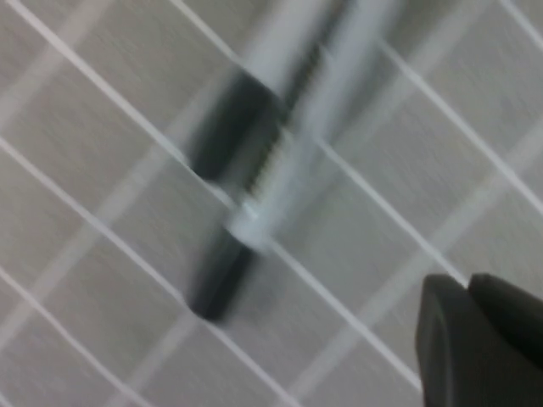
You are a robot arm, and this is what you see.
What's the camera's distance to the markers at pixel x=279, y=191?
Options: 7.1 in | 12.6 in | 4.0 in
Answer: 7.1 in
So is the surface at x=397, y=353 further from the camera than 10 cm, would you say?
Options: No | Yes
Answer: Yes
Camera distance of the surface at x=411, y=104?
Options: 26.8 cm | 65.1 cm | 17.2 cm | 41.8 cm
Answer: 17.2 cm
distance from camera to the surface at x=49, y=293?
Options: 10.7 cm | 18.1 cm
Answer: 18.1 cm
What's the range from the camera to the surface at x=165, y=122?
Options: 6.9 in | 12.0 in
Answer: 6.9 in
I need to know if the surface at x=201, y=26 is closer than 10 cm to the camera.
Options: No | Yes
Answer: No
